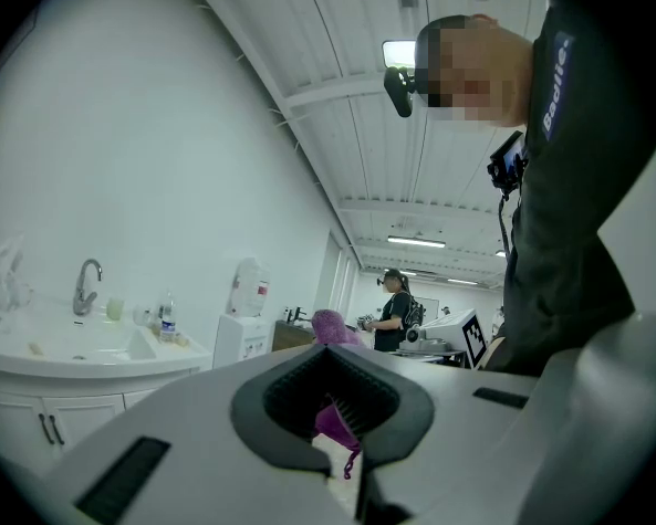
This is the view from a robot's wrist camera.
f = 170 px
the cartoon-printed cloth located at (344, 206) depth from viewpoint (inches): Cartoon-printed cloth not visible
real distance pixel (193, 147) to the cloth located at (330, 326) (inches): 51.8
